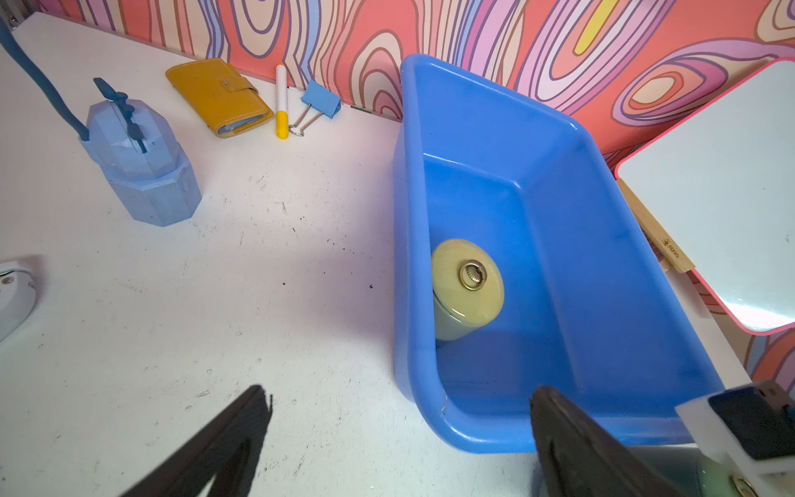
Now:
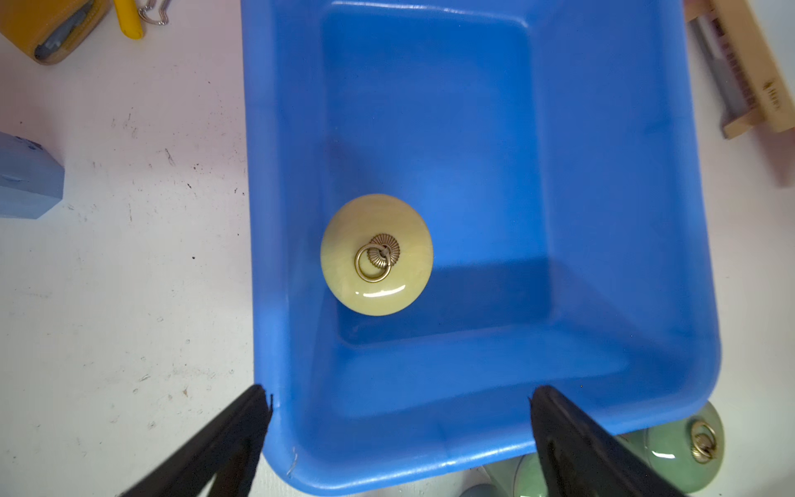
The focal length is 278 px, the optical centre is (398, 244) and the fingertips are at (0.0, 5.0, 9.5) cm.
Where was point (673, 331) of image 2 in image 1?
[681, 373]
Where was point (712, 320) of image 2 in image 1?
[704, 357]
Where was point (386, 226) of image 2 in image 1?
[476, 256]
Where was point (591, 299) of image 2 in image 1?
[601, 361]
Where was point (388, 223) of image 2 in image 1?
[476, 255]
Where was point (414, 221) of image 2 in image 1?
[491, 260]
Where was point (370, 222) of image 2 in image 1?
[466, 252]
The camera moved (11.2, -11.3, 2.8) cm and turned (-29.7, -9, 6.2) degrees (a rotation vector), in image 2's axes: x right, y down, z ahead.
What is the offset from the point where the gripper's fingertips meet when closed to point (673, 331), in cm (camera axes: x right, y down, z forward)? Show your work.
In image 1: (681, 373)
Lens distortion: small
With the camera's turn undone = (681, 373) rotated by (29.7, 9, -6.2) degrees = (764, 193)
Shift in y = 193 - 331 = -138 px
Pixels from centre = 193 - 244 = -51 px
Depth = (focal length · move down - pixels from centre · move ahead) / shift = (278 · (-11.3) - (-51) · 2.8) / (-138) = (-3141.4 - (-142.8)) / (-138) = -2998.6 / (-138) = 21.7 cm
Right of the camera ≈ 21.5 cm
Down from the camera ≈ 6.4 cm
From the fingertips = (right, down, depth) - fingertips = (21.5, 6.4, 21.7) - (0.0, 5.0, 9.5) = (21.5, 1.4, 12.2) cm
Is that point where the fingertips would close? no
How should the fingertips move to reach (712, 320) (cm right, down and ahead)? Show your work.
In image 1: (704, 357)
Lens distortion: small
With the camera's turn undone = (704, 357) rotated by (29.7, 9, -6.2) degrees = (806, 173)
Shift in y = 173 - 320 = -147 px
Pixels from centre = 173 - 244 = -71 px
Depth = (focal length · move down - pixels from centre · move ahead) / shift = (278 · (-11.3) - (-71) · 2.8) / (-147) = (-3141.4 - (-198.8)) / (-147) = -2942.6 / (-147) = 20.0 cm
Right of the camera ≈ 22.6 cm
Down from the camera ≈ 5.2 cm
From the fingertips = (right, down, depth) - fingertips = (22.6, 5.2, 20.0) - (0.0, 5.0, 9.5) = (22.6, 0.2, 10.5) cm
Is that point where the fingertips would close? no
